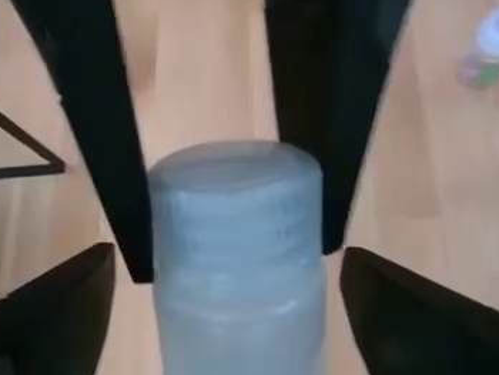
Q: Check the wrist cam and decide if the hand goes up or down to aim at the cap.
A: Up.
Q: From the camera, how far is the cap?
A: 7.2 cm.
